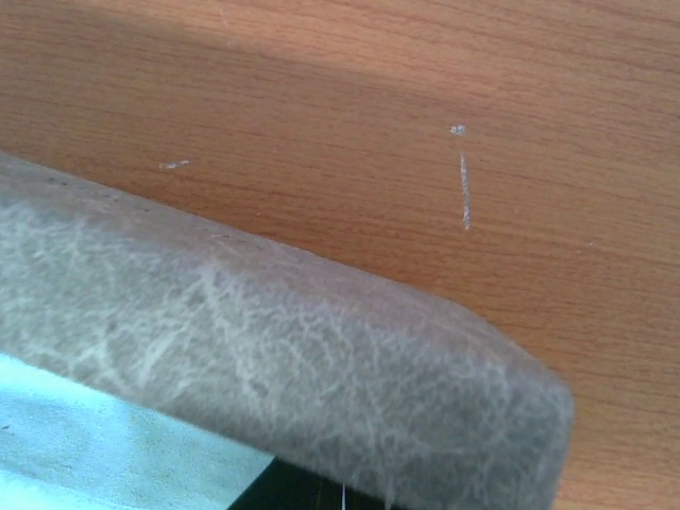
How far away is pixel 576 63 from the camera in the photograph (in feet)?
0.43

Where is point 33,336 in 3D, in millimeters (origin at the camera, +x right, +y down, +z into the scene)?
(-33, 9, 45)

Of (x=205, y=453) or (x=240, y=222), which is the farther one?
(x=240, y=222)

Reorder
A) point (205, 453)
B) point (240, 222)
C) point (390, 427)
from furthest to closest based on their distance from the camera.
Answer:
point (240, 222)
point (205, 453)
point (390, 427)

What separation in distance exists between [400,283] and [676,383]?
83 millimetres

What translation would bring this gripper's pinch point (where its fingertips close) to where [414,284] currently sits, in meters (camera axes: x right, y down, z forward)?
(0.021, -0.023, 0.028)

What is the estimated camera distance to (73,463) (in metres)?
0.11

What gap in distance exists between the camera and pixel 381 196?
12.8 centimetres

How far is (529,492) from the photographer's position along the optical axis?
0.130 feet

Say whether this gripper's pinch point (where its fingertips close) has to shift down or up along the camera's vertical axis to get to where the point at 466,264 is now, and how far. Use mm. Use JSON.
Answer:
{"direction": "up", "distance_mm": 29}

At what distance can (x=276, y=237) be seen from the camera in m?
0.13

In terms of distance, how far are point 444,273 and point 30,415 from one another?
12.2 centimetres

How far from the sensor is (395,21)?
0.442 ft

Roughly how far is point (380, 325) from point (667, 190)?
0.13m

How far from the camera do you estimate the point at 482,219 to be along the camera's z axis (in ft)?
0.41

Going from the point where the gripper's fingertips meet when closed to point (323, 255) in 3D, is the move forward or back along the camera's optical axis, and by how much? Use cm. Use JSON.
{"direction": "forward", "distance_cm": 3.1}

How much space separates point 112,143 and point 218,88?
39 millimetres

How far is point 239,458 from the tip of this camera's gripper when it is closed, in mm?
36

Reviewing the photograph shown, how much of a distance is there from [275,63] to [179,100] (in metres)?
0.03

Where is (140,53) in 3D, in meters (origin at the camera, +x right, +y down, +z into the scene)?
(-0.066, -0.067, 0.137)

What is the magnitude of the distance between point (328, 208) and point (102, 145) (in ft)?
0.25

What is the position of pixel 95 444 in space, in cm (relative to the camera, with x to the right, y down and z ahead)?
(-6.5, 5.1, 10.9)

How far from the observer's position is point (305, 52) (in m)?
0.14

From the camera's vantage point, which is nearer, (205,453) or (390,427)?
(390,427)

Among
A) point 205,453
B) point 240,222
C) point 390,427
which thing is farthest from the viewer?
point 240,222

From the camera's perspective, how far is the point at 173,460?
107 millimetres
